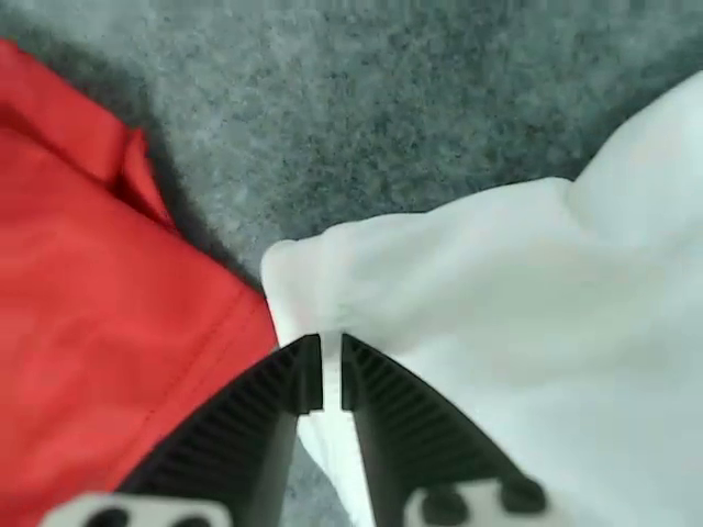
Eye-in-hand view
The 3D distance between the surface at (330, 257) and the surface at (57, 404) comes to 3.6 in.
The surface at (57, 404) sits 5.7 in from the camera.
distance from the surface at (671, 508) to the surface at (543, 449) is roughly 1.4 in
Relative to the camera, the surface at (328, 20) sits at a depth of 5.7 in.
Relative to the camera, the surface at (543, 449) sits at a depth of 5.3 in.
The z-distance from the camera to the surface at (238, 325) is 5.8 in.
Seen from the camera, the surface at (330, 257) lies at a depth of 5.5 in.
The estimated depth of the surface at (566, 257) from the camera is 5.3 in.
